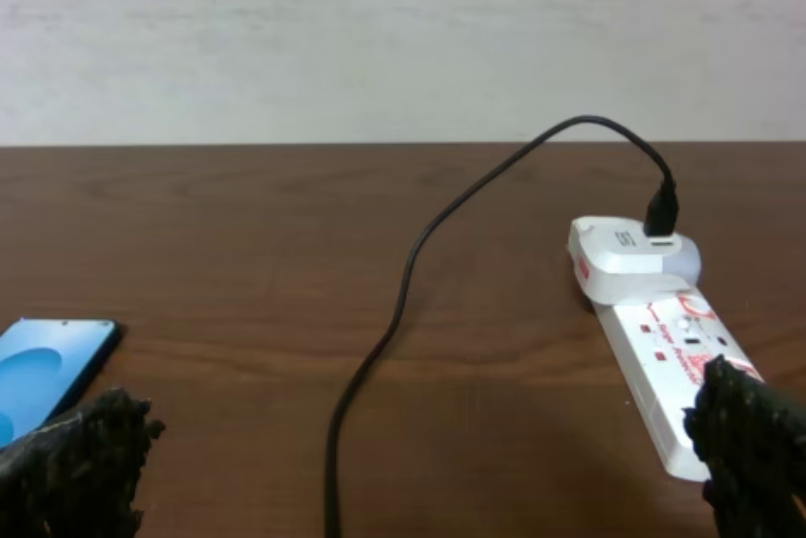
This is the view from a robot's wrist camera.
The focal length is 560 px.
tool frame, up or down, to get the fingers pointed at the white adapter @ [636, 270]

Down

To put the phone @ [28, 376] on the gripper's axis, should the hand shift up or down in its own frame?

Down

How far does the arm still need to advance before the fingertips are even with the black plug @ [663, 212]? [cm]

23.4cm

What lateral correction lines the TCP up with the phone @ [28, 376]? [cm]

21.5cm left

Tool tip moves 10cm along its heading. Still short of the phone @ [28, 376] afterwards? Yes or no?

Yes

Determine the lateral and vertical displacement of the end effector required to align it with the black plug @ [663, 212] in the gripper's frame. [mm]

155mm right / 58mm down

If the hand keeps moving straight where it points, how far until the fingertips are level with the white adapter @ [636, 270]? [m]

0.212m

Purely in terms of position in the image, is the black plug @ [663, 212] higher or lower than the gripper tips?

Higher

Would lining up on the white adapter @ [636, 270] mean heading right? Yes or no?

Yes

